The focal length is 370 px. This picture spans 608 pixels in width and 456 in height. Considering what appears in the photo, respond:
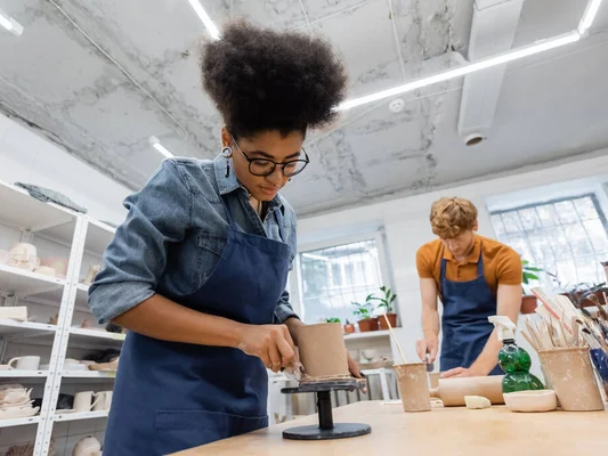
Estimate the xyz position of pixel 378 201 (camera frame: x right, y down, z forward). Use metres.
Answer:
(0.88, -0.32, 4.43)

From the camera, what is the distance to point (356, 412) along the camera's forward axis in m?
0.97

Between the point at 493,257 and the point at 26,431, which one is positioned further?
the point at 26,431

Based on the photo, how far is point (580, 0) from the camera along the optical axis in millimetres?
2160

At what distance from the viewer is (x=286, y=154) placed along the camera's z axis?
828mm

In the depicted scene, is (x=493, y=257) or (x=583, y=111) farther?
(x=583, y=111)

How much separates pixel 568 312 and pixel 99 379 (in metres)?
3.05

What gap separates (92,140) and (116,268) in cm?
290

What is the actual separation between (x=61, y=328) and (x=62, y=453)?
105cm

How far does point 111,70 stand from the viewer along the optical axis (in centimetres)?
243

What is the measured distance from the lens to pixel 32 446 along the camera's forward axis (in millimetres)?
2099

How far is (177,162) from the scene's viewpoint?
0.79 m

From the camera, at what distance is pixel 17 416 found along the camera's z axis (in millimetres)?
1865

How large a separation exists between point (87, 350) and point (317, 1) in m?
2.94

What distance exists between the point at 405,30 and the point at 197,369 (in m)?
2.36

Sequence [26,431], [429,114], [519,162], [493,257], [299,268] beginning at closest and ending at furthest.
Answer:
[493,257] → [26,431] → [429,114] → [519,162] → [299,268]

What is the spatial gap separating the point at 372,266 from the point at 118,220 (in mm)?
2855

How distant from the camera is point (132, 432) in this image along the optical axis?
648 millimetres

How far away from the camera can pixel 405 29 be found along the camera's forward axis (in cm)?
232

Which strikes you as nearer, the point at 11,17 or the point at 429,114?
the point at 11,17

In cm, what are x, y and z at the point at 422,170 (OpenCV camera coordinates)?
(126, -61, 395)

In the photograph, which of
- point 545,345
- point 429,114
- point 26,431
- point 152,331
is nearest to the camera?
point 152,331

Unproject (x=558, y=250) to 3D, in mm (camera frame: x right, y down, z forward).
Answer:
(2680, 234, 3932)
